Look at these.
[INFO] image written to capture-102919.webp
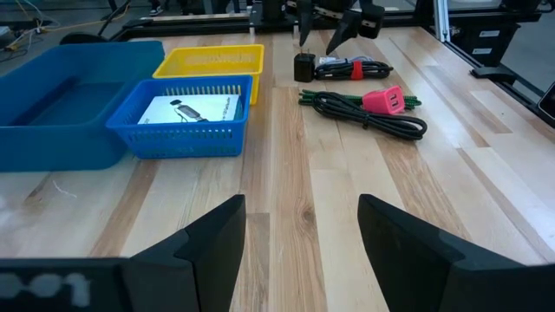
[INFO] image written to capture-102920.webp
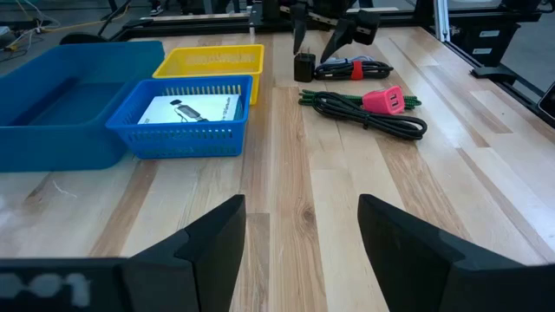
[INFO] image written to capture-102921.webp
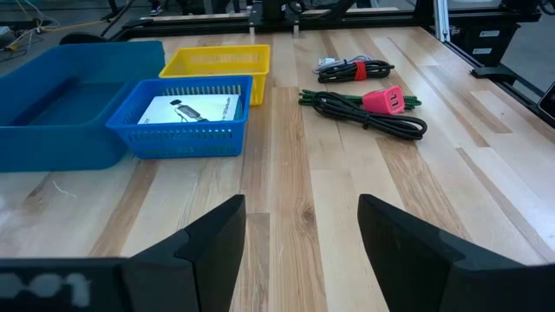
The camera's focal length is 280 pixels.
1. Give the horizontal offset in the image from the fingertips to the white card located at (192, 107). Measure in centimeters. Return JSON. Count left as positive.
{"left_cm": 12.3}
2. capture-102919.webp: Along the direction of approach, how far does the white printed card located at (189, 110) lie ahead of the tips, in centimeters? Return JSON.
{"estimate_cm": 25.6}
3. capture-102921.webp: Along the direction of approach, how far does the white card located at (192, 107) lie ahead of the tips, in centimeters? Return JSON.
{"estimate_cm": 26.3}
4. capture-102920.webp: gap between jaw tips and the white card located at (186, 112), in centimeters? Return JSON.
{"estimate_cm": 28.2}
